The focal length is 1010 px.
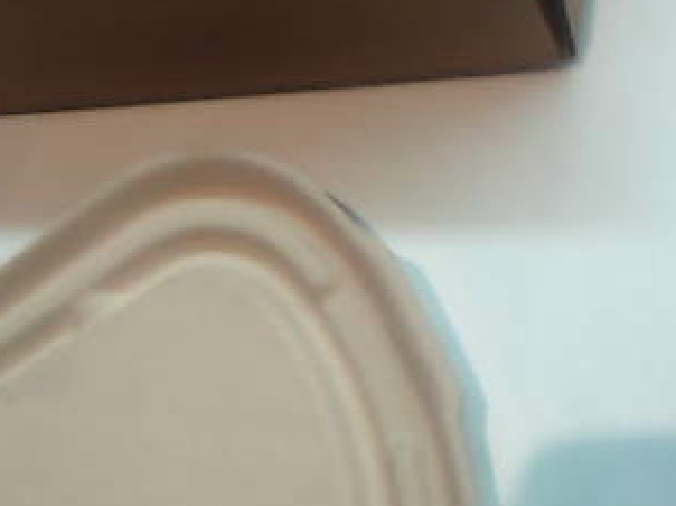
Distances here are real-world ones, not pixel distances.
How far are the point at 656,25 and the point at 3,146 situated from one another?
0.519 ft

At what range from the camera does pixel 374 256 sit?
0.614ft

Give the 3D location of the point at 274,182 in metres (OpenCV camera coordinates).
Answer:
(-0.013, -0.014, 0.207)

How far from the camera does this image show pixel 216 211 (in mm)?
214

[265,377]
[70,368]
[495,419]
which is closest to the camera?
[495,419]

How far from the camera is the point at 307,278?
0.651 ft

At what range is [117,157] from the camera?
24.2 centimetres

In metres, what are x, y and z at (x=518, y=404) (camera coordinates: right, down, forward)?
(0.032, 0.027, 0.180)

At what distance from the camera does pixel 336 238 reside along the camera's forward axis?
0.195 m

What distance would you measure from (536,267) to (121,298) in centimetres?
9.2

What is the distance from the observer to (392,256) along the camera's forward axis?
0.191m

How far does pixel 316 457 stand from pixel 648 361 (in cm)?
6.2

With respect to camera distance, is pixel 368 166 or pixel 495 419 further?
pixel 368 166

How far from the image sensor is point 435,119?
0.209 m

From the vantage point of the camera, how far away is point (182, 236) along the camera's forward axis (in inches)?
8.57

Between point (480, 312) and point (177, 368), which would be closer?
point (480, 312)

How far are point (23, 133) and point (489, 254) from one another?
0.429ft

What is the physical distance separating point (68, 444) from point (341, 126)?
3.54 inches

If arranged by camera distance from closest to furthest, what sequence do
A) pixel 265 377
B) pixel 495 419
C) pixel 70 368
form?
pixel 495 419
pixel 265 377
pixel 70 368

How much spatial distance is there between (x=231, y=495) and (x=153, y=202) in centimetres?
6.8

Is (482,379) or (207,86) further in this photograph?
(207,86)

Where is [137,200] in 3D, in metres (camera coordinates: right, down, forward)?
(-0.044, -0.012, 0.223)

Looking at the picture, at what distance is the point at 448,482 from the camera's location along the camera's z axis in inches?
6.84
